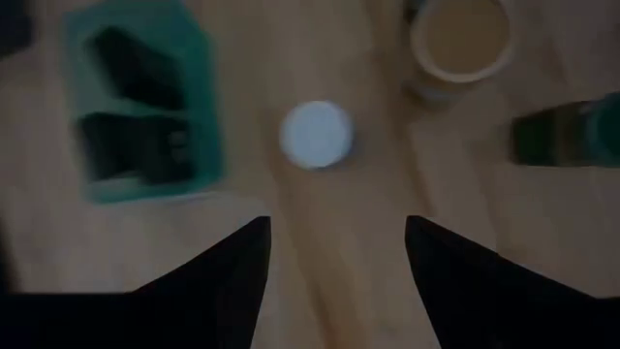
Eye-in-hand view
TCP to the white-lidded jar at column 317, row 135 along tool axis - 4.4 in
